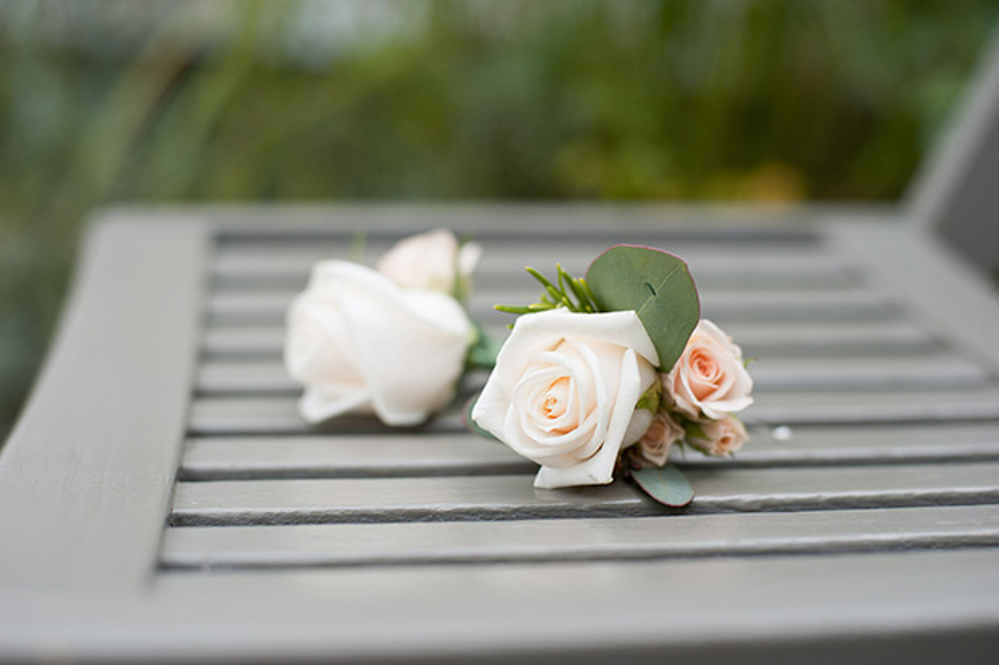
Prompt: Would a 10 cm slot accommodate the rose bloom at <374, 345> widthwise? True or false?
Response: true

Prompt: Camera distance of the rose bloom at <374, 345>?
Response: about 50.3 cm

